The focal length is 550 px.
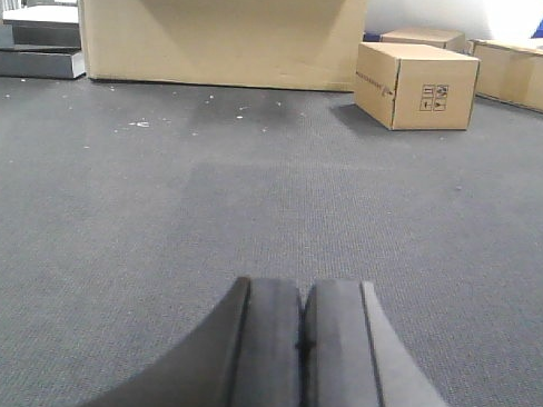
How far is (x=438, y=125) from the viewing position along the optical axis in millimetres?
724

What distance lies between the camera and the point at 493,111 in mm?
840

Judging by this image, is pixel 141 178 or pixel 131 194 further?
pixel 141 178

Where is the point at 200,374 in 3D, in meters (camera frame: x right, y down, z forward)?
(-0.010, 0.025, 0.083)

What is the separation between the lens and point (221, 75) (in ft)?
2.94

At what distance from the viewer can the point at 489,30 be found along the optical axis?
3.266 ft

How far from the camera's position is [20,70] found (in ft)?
2.88

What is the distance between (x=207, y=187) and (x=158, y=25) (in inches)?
17.50

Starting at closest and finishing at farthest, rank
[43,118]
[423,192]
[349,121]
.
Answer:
1. [423,192]
2. [43,118]
3. [349,121]

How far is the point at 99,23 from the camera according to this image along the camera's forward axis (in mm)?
855

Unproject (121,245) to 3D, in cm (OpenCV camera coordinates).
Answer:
(-11.0, 3.1, 41.2)

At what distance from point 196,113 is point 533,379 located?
561 millimetres

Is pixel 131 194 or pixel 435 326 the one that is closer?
pixel 435 326

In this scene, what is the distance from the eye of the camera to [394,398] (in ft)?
0.26

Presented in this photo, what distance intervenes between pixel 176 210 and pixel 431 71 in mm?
401

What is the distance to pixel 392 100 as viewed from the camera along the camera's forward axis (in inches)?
27.97

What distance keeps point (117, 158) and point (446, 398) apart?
41.6cm

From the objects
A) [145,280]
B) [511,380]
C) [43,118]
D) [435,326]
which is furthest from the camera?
[43,118]

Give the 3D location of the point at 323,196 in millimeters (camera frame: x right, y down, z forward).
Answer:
(48, -7, 514)

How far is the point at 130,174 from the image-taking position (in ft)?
1.78

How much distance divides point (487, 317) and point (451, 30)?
0.81 metres

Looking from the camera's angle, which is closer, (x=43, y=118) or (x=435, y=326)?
(x=435, y=326)

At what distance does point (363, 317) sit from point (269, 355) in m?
0.02
